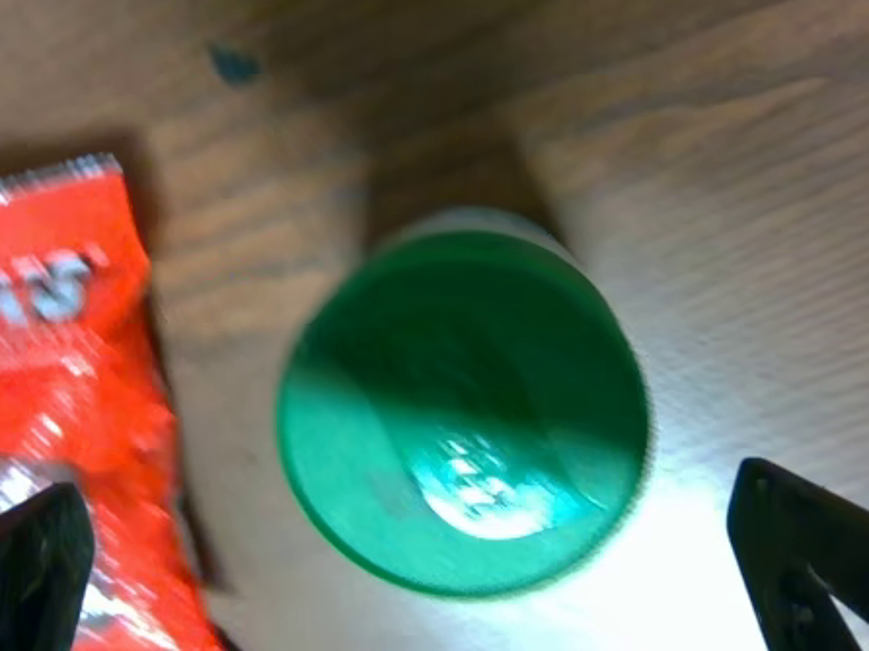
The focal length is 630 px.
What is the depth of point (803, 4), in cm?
16.0
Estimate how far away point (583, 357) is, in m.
0.099
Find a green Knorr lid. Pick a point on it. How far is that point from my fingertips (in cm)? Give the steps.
Where the fingertips would meet: pixel (394, 529), depth ≈ 9.5 cm
Green Knorr lid: pixel (464, 400), depth ≈ 10.0 cm
Ahead = object depth - fingertip depth = 10.0 - 9.5 = 0.5 cm
Right of the fingertips ≈ 1.1 cm
Down from the fingertips ≈ -1.9 cm
Straight-line distance = sqrt(ahead^2 + right^2 + down^2) = sqrt(0.5^2 + 1.1^2 + (-1.9)^2) = 2.3 cm
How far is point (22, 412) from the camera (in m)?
0.178
